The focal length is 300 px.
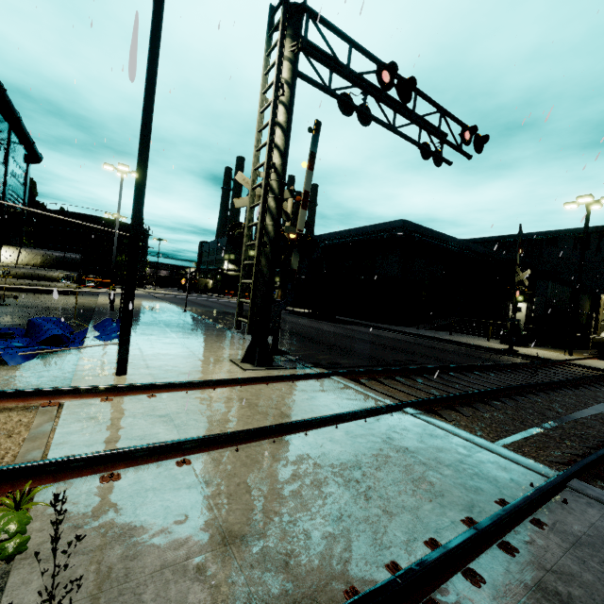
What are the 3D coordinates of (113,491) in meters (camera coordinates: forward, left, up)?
(2.63, 1.64, -1.65)

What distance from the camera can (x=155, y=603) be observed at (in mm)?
1753

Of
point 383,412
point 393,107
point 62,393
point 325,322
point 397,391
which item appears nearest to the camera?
point 62,393

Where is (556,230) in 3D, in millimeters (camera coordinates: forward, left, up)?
(44000, -37056, 10381)

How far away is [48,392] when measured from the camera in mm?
4266

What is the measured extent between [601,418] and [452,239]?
1219 inches

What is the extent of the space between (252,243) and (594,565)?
696 centimetres

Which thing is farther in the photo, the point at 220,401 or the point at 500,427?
the point at 500,427

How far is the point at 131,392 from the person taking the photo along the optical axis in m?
4.83

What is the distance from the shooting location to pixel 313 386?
6402 millimetres

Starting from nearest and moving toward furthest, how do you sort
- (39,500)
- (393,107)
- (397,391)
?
(39,500) → (397,391) → (393,107)

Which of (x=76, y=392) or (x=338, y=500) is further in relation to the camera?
(x=76, y=392)

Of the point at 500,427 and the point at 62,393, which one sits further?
the point at 500,427

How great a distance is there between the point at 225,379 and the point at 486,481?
13.9 feet

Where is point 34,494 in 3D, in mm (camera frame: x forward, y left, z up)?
(2352, 2083, -1495)

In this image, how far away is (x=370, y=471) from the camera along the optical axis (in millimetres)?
3391

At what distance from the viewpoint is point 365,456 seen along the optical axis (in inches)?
146

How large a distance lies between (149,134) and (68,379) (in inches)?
189

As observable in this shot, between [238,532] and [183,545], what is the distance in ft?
1.30

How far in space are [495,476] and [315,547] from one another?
8.46 feet

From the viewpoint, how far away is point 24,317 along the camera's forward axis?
11.7 metres

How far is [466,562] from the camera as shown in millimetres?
2275

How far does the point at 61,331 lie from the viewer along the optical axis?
7.53 metres
